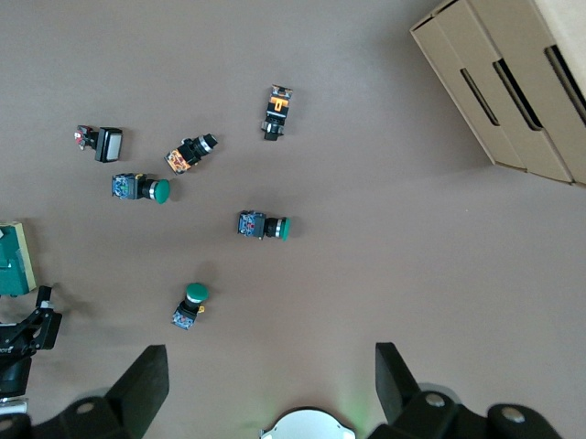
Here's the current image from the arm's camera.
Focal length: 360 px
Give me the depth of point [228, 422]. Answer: 709 mm
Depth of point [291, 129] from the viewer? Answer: 536 mm
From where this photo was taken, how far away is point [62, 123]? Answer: 535 mm
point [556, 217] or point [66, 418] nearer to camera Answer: Point [66, 418]
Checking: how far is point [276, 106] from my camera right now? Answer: 495 mm
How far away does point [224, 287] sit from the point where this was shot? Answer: 617 mm
